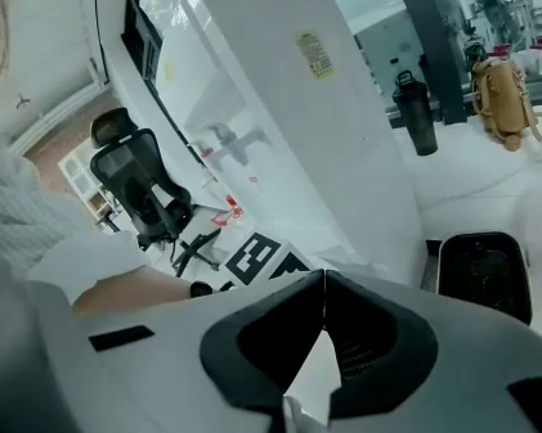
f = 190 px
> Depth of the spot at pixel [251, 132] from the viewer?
Around 9.9 inches.
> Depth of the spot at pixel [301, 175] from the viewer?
Around 8.5 inches.
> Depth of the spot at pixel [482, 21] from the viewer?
Around 7.8 inches.
